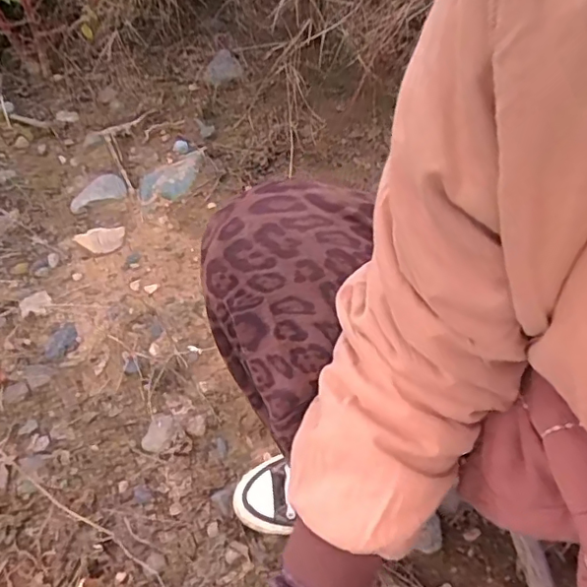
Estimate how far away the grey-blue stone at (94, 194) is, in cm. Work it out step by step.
Opposite edges: (70, 206), (127, 188)
Physical span ~ 10.6 cm
Apparent span = sqrt((127 - 70)**2 + (206 - 188)**2) = 60 px
Focal length ~ 560 px
Depth = focal length * physical span / apparent span = 560 * 10.6 / 60 = 98.9 cm
